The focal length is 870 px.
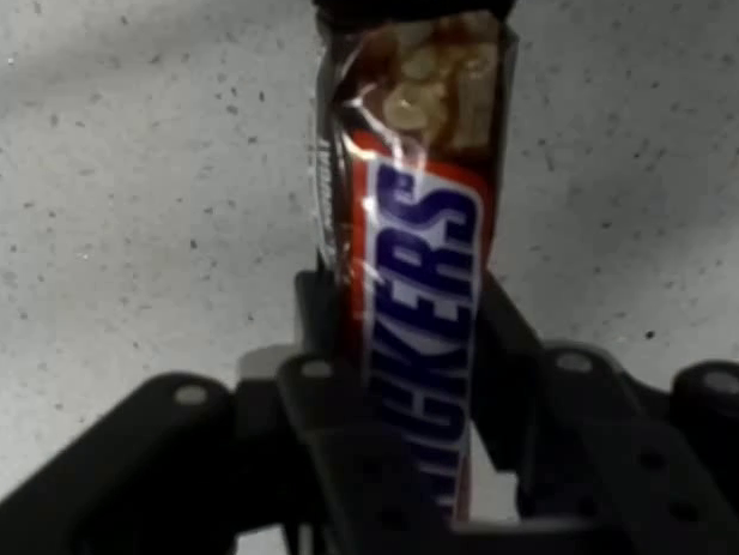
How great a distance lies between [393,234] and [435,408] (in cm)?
3.1

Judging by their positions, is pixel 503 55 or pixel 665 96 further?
pixel 665 96

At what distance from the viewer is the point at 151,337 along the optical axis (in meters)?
0.251

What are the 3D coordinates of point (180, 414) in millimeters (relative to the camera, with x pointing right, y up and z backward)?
(-25, -18, -114)

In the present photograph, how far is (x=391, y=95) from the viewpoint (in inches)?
5.23

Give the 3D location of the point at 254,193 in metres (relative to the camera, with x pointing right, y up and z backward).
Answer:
(-0.031, 0.023, -0.235)

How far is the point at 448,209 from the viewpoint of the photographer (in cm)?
13.9

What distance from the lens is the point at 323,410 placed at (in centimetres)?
11.3

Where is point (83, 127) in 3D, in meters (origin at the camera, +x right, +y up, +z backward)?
(-0.074, 0.039, -0.218)

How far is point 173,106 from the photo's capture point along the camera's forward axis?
220mm

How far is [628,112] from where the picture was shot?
243 mm

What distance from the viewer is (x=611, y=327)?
0.905 ft

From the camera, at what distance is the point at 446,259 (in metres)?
0.142

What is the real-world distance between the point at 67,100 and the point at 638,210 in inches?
6.27

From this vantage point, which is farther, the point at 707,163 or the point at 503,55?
the point at 707,163

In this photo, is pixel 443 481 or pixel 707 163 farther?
pixel 707 163

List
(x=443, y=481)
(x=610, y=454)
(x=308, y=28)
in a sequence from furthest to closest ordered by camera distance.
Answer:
(x=308, y=28)
(x=443, y=481)
(x=610, y=454)

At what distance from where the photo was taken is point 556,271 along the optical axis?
0.263m

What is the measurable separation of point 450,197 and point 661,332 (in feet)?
0.532

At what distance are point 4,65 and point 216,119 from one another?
55mm

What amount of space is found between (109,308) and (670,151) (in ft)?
0.528

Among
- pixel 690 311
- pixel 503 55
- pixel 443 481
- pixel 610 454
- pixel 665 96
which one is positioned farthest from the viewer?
pixel 690 311

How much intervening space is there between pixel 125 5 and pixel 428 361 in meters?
0.121
